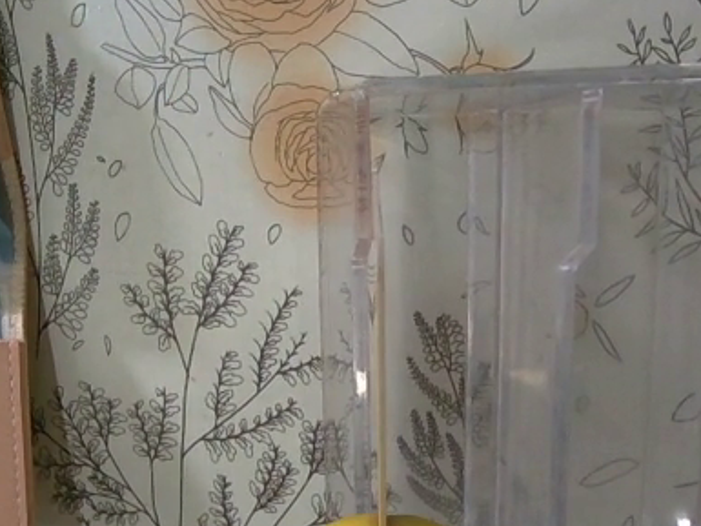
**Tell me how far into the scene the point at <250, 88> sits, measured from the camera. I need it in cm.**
roughly 16 cm

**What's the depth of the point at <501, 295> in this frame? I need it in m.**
roughly 0.15 m

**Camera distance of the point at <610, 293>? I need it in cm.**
roughly 14 cm

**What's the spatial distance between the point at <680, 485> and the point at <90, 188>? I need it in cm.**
roughly 15 cm

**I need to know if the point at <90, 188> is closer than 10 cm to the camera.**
nope

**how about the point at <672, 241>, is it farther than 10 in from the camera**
nope

